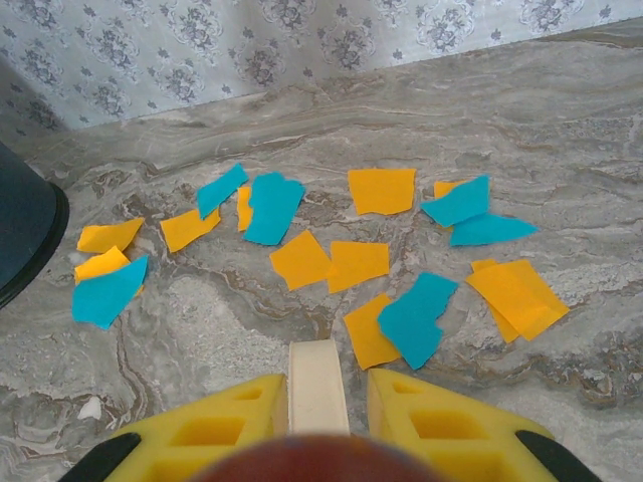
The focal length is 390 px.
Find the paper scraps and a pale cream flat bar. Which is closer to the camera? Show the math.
Paper scraps: at (360, 265), depth ≈ 33.6 cm
Pale cream flat bar: at (317, 366), depth ≈ 9.8 cm
Comparison: 9.8 < 33.6
Answer: pale cream flat bar
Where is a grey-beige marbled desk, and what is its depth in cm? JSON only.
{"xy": [562, 121], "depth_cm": 37.8}
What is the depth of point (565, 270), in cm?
29.1
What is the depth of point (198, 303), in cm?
35.3
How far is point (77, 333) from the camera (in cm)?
36.4
